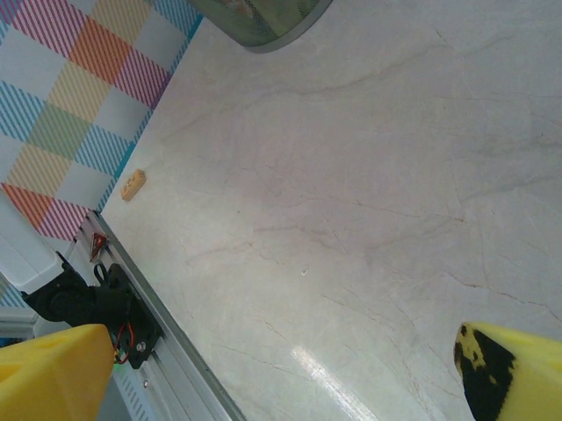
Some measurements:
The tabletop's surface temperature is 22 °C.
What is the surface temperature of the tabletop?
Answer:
The tabletop's surface temperature is 22 °C.
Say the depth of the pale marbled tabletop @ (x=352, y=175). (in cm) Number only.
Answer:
36.6
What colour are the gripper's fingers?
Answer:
Yellow
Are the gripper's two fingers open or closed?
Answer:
The gripper's fingers are wide open.
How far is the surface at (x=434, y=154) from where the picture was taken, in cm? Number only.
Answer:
31.9
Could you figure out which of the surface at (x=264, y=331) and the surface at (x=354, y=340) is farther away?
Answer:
surface at (x=264, y=331)
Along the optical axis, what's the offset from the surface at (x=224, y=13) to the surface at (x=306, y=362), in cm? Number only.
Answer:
-11.4
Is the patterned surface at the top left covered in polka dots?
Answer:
No, it has colourful checks and stripes.
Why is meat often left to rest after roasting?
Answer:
So it keeps more of its juices
